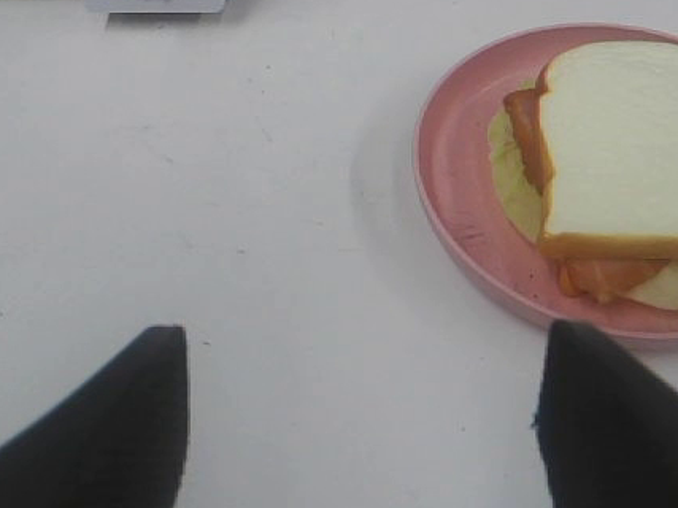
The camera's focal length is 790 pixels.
### please estimate depth for the spot at (389, 377)
In cm, please.
about 38.1 centimeters

### Tell me if the spot at (589, 221) is nearer to the camera than 17 centimeters. Return a boolean.
false

### If I drew a straight line from the spot at (378, 207) to the spot at (389, 61), how long would it be (cm)?
about 12.1 centimeters

### what is distance of the spot at (132, 81) to the camera
In cm, please.
about 50.8 centimeters

### The spot at (213, 238) is how far from the camera (cm)?
about 43.3 centimeters

